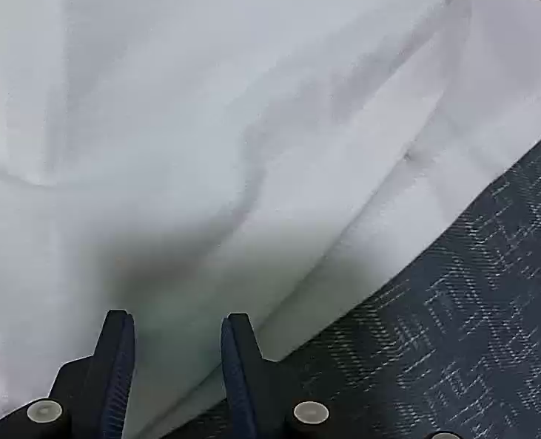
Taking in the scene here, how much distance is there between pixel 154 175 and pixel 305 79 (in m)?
0.066

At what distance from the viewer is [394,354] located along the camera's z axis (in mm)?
145

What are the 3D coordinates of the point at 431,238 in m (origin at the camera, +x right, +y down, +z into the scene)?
(0.058, 0.007, 0.156)

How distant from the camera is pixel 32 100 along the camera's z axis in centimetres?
13.3

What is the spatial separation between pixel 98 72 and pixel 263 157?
6.4 cm

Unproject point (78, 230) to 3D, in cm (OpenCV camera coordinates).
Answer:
(-5.6, 0.3, 12.5)

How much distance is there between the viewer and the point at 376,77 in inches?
6.59

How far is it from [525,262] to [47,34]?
20.3 centimetres

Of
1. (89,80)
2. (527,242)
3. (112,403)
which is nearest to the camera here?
(112,403)

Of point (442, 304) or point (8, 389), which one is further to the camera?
point (442, 304)

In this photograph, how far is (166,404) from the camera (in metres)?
0.121

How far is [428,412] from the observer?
0.142 meters

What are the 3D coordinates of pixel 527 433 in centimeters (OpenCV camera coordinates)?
(10.6, 8.3, 14.7)

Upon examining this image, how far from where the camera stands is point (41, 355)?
11.4 centimetres

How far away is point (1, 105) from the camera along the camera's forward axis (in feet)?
0.429

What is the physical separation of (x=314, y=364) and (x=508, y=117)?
0.435 feet

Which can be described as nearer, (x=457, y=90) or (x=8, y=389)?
(x=8, y=389)

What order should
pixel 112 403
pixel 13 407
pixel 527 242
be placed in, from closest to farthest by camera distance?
1. pixel 112 403
2. pixel 13 407
3. pixel 527 242

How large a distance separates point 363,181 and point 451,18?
0.333ft

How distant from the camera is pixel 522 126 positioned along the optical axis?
0.180 meters

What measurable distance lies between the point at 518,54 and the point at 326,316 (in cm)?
16.2

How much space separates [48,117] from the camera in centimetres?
13.2

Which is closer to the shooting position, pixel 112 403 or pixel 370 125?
pixel 112 403
